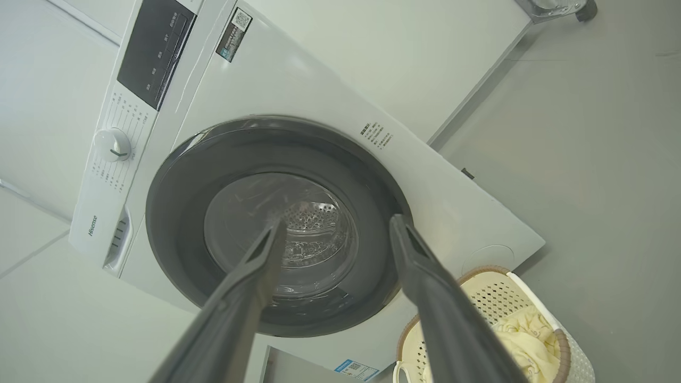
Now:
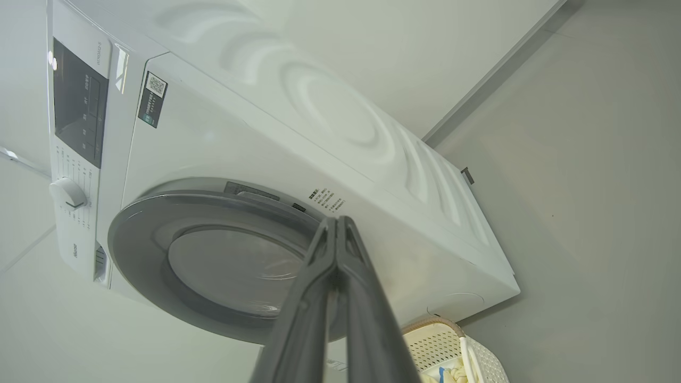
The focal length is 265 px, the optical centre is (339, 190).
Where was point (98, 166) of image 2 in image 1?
[157, 108]
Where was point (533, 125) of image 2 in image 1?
[518, 122]
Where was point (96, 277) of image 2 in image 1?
[106, 263]
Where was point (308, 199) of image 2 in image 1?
[360, 135]
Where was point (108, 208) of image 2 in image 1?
[152, 160]
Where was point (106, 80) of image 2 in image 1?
[194, 15]
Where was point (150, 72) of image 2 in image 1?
[239, 8]
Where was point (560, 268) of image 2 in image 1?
[574, 218]
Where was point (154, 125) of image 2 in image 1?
[229, 60]
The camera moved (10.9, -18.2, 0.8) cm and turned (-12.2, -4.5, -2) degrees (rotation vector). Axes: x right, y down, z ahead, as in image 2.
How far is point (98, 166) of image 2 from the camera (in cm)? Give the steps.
Match in image 1: (157, 108)
Lens distortion: too large to triangulate
Depth by eye ≈ 37.4 cm
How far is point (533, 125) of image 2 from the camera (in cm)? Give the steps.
Match in image 1: (518, 122)
Lens distortion: small
With the camera's turn undone = (518, 122) rotated by (12.2, 4.5, 2) degrees = (571, 59)
Shift in y = 59 − 125 = -66 px
Pixels from centre = 59 − 190 = -131 px
Depth = (focal length × move down − pixels from centre × move ahead) / shift = (265 × (-18.2) − (-131) × 0.8) / (-66) = (-4823 − (-104.8)) / (-66) = -4718.2 / (-66) = 71.5 cm
